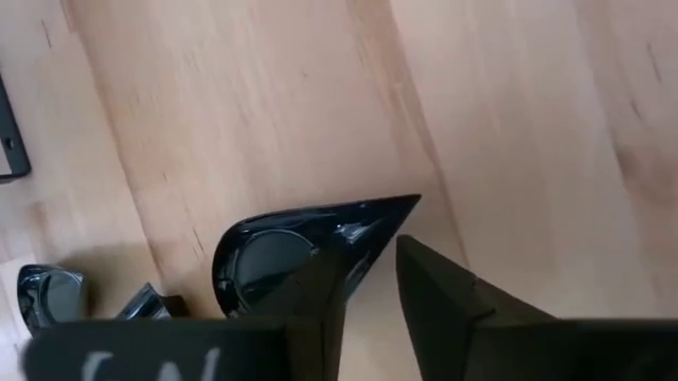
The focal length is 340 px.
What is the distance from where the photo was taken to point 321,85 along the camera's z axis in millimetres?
122

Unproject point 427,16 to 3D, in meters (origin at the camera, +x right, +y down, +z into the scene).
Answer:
(0.027, -0.055, 0.106)

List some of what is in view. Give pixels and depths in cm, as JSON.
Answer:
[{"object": "teardrop plate", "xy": [269, 259], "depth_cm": 10.9}]

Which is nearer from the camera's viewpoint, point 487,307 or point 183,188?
point 487,307

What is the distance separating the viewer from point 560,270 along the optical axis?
10.3 centimetres

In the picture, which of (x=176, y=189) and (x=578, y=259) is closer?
(x=578, y=259)

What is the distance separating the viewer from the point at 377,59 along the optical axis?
0.372ft

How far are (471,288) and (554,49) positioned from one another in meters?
0.074

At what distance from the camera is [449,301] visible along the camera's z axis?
6.5 centimetres

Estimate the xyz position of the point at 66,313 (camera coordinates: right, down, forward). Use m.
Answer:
(-0.141, 0.061, 0.174)

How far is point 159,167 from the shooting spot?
154 mm

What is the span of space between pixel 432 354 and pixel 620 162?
2.95 inches

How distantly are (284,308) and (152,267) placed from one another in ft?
0.430

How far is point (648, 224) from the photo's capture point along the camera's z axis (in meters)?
0.094

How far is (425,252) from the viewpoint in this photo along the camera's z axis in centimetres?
8.9

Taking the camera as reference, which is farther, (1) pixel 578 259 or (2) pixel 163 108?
(2) pixel 163 108

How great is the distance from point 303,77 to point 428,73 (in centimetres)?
4.4

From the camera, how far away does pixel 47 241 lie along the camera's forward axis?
191mm
